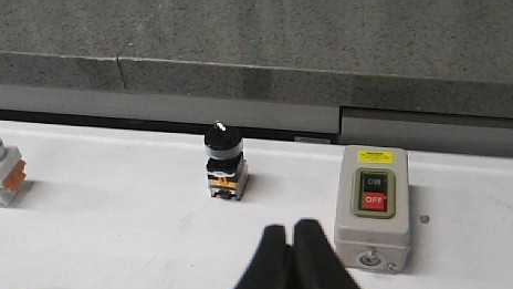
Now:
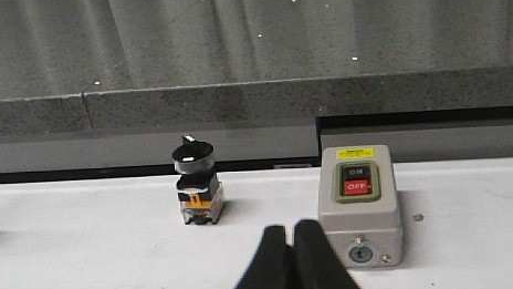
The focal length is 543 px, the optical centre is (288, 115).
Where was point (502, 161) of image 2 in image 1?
[510, 162]
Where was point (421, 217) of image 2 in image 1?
[427, 219]
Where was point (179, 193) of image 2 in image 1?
[209, 174]
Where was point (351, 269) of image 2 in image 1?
[355, 269]
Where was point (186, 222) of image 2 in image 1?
[212, 194]
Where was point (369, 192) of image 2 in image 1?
[385, 208]
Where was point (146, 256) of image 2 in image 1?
[177, 228]
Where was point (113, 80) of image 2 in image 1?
[146, 42]
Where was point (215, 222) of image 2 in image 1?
[238, 198]
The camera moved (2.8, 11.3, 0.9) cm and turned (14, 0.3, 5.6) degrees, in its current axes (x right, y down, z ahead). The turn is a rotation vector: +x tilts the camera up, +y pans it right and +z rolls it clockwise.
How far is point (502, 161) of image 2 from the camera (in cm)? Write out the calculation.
In image 1: (510, 162)
Lens distortion: small
Without the rotation = (510, 162) rotated by (-14, -0.3, -5.6) degrees = (528, 277)
Shift in y = 277 - 161 = 116 px
Pixels from centre = 277 - 115 = 162 px
Depth = (focal length * move down - pixels from centre * move ahead) / shift = (543 * 11.3 - 162 * 0.9) / 116 = (6135.9 - 145.8) / 116 = 5990.1 / 116 = 51.6 cm
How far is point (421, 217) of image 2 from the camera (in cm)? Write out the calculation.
In image 1: (427, 219)
Lens distortion: small
Without the rotation = (427, 219) rotated by (-14, -0.3, -5.6) degrees = (452, 350)
Shift in y = 350 - 217 = 133 px
Pixels from centre = 350 - 115 = 235 px
Depth = (focal length * move down - pixels from centre * move ahead) / shift = (543 * 11.3 - 235 * 0.9) / 133 = (6135.9 - 211.5) / 133 = 5924.4 / 133 = 44.5 cm
